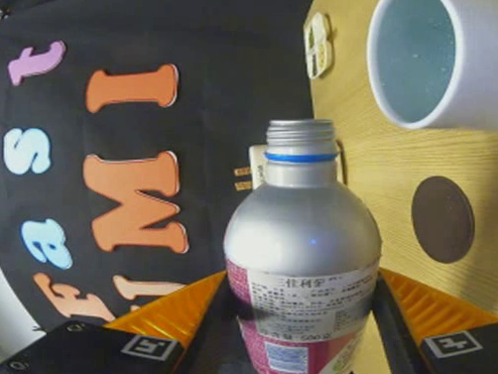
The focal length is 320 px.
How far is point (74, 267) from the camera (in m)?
0.855
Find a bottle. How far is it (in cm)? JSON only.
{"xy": [305, 240], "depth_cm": 10.6}
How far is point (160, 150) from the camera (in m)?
0.932
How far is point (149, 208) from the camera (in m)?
0.918
